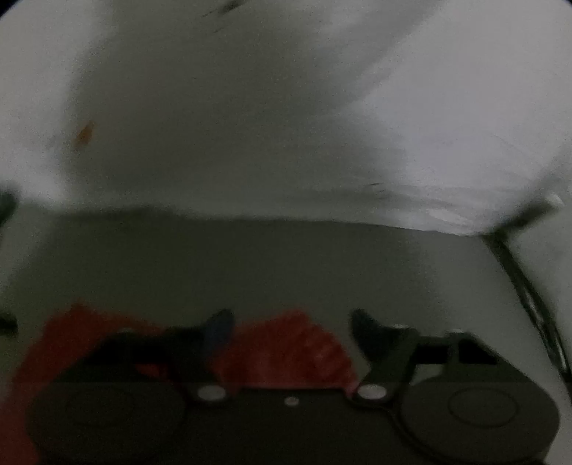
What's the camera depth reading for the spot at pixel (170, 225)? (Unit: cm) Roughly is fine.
~39 cm.
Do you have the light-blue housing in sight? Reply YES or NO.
NO.
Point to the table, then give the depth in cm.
(252, 260), 33 cm
